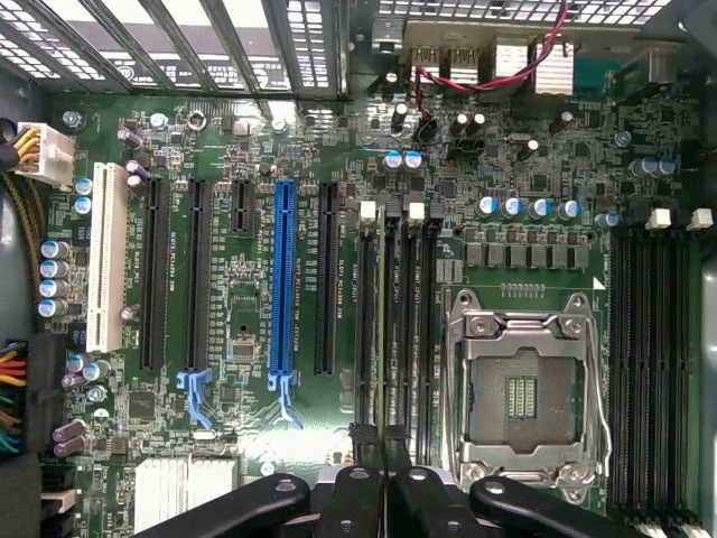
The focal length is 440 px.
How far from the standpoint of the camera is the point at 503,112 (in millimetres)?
218

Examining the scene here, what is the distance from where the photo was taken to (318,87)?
0.203 meters

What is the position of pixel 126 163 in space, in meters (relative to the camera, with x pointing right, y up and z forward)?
(-0.112, 0.054, 0.212)

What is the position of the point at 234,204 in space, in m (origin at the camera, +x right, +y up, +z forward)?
(-0.058, 0.033, 0.208)

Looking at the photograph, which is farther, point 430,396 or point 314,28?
point 430,396

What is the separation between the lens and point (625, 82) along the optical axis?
21.4 cm

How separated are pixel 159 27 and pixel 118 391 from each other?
0.527ft

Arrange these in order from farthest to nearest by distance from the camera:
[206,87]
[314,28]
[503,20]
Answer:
1. [206,87]
2. [503,20]
3. [314,28]

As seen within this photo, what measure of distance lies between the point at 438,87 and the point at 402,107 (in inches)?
0.85

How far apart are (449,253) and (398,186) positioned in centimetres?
4.1

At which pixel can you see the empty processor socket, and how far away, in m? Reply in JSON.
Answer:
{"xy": [520, 392], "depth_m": 0.212}

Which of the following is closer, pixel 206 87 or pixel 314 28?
pixel 314 28

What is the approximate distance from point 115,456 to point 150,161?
142mm

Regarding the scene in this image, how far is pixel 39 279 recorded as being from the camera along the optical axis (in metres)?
0.208

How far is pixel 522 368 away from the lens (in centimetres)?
21.2

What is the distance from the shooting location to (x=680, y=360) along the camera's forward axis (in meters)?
0.213

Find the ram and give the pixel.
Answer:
(381, 337)

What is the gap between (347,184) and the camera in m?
0.215

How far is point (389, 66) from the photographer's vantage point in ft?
0.691
